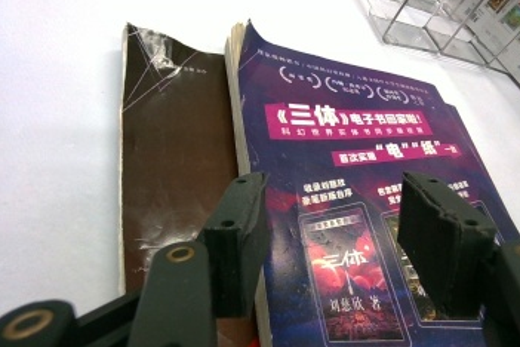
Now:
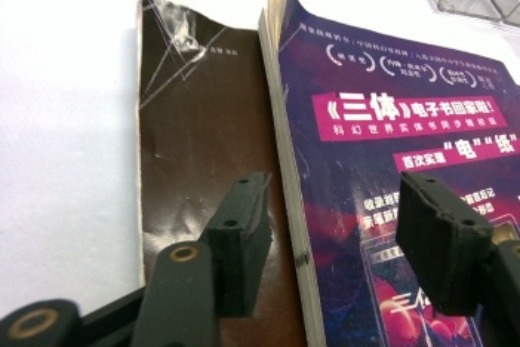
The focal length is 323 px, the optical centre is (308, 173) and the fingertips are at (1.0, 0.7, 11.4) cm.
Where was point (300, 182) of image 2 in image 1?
[250, 168]
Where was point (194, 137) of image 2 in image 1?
[167, 135]
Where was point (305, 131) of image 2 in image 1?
[257, 131]
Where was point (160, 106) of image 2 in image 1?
[140, 110]
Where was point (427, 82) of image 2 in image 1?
[365, 98]
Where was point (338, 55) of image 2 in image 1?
[289, 75]
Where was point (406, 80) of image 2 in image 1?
[347, 96]
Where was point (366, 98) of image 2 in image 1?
[311, 108]
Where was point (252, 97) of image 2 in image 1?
[217, 106]
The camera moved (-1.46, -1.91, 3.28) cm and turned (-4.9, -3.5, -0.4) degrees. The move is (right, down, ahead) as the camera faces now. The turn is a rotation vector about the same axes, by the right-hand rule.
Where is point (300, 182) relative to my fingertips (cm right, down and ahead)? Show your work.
Same point in image 1: (250, 168)
Lens distortion: small
With the camera's turn undone = (250, 168) rotated by (4.9, 3.5, 0.4) degrees = (270, 140)
Shift in y = 140 - 182 = -42 px
Pixels from centre = 140 - 173 = -33 px
Depth = (focal length * move down - pixels from centre * move ahead) / shift = (323 * (-1.91) - (-33) * 3.28) / (-42) = (-616.93 - (-108.24)) / (-42) = -508.69 / (-42) = 12.1 cm
Right of the camera = (x - centre x) * depth / focal length = (300 - 308) * 12.1 / 323 = -0.3 cm
Down from the camera = (y - centre y) * depth / focal length = (182 - 173) * 12.1 / 323 = 0.3 cm
Offset = (right, down, depth) - fingertips = (-0.3, 0.3, 12.1) - (1.0, 0.7, 11.4) = (-1.3, -0.4, 0.7) cm
Between the fingers? maybe
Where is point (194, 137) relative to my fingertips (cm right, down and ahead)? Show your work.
Same point in image 1: (167, 135)
Lens distortion: small
With the camera's turn undone = (167, 135) rotated by (4.9, 3.5, 0.4) degrees = (189, 107)
Shift in y = 107 - 137 = -30 px
Pixels from centre = 107 - 173 = -66 px
Depth = (focal length * move down - pixels from centre * move ahead) / shift = (323 * (-1.91) - (-66) * 3.28) / (-30) = (-616.93 - (-216.48)) / (-30) = -400.45 / (-30) = 13.3 cm
Right of the camera = (x - centre x) * depth / focal length = (194 - 308) * 13.3 / 323 = -4.7 cm
Down from the camera = (y - centre y) * depth / focal length = (137 - 173) * 13.3 / 323 = -1.5 cm
Offset = (right, down, depth) - fingertips = (-4.7, -1.5, 13.3) - (1.0, 0.7, 11.4) = (-5.7, -2.2, 1.9) cm
Between the fingers? no
